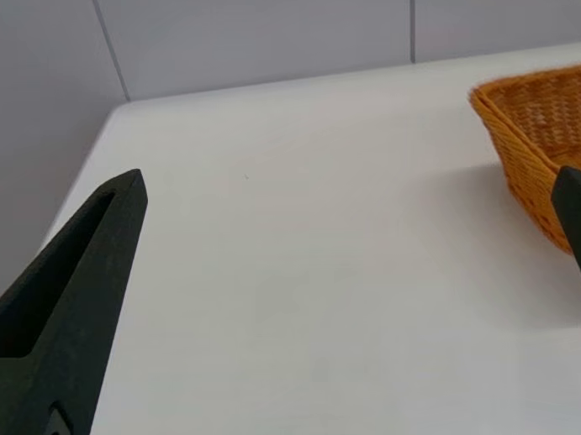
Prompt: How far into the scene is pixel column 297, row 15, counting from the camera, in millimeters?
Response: 671 millimeters.

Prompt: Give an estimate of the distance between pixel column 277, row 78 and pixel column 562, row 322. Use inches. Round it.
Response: 19 inches.

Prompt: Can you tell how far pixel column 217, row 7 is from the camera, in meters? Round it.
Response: 0.66 meters.

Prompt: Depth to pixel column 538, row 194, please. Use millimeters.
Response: 405 millimeters.

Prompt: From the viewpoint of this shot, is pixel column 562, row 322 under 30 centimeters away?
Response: No.

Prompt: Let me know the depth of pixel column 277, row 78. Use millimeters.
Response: 725 millimeters.

